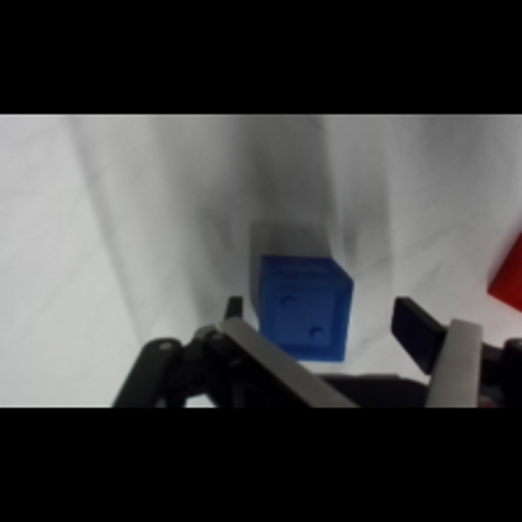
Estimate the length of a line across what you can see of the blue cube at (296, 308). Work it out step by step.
Actual size ≈ 5.5 cm
Endpoints: (259, 306), (347, 311)
Size in pixels = √((347 - 259)² + (311 - 306)²) = 88 px
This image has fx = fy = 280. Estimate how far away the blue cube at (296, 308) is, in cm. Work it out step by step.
Distance = focal length · actual size / size in pixels = 280 · 5.5 / 88 = 17.5 cm
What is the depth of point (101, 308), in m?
0.228
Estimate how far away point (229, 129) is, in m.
0.192
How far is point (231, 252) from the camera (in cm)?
21.5
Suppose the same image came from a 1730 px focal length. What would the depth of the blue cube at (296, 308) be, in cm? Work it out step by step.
Distance = focal length · actual size / size in pixels = 1730 · 5.5 / 88 = 108.1 cm
